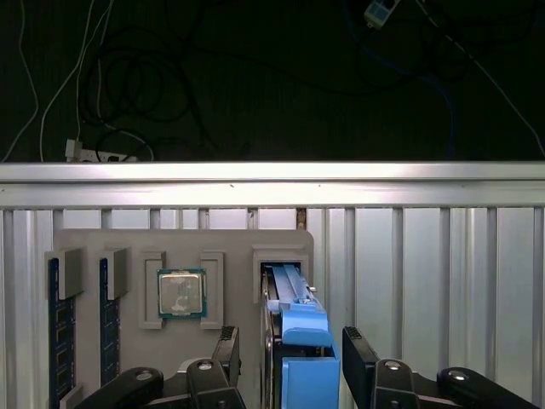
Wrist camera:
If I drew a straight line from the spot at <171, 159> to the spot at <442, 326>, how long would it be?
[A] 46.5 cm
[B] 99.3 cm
B
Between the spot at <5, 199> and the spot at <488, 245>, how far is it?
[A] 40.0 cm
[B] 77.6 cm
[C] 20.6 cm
A
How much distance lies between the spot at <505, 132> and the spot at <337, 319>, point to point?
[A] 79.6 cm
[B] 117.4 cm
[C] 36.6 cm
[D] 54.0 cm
B
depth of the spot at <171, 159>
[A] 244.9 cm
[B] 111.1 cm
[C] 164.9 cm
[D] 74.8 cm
B
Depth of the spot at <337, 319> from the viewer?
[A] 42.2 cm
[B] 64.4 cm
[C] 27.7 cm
C
